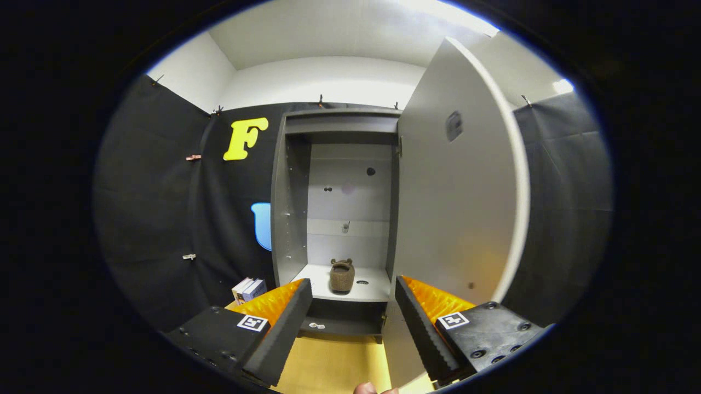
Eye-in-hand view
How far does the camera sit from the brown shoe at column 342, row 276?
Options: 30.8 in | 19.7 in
19.7 in
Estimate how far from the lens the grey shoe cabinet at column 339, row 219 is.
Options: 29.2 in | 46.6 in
29.2 in
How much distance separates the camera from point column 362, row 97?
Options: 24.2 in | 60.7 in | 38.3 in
38.3 in
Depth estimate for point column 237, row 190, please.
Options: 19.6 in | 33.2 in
33.2 in
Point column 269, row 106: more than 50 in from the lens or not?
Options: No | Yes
No
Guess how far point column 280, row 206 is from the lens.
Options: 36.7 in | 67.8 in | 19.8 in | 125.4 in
19.8 in
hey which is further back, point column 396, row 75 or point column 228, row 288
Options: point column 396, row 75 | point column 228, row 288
point column 396, row 75
